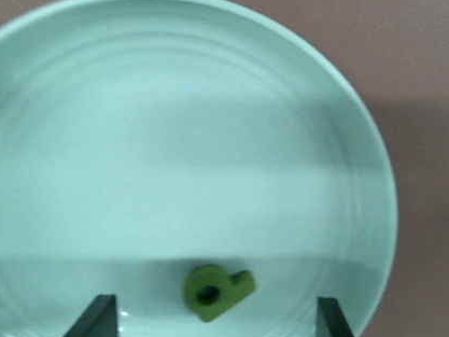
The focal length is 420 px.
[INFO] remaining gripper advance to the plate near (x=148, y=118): 0.9 in
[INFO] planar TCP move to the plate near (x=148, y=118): left: 1.2 in and up: 3.0 in
